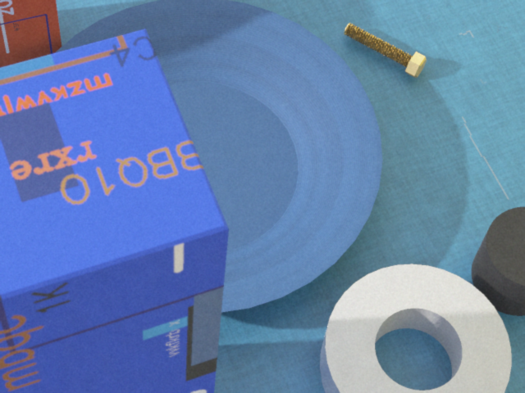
* **d(the surface at column 454, row 332, the bolt at column 387, row 50):** 0.135m.
* **the surface at column 210, row 332 to the surface at column 424, row 163 dist:** 0.218m.
* **distance from the surface at column 374, row 389 to the surface at column 160, row 237:** 0.198m.
* **camera range to the bolt at column 387, row 50:** 0.530m.
* **lens-to-surface at column 326, row 33 distance:** 0.540m.
* **Distance (the surface at column 326, row 33, the surface at column 203, row 371):** 0.239m.
* **camera depth of the surface at column 374, row 389:** 0.442m.
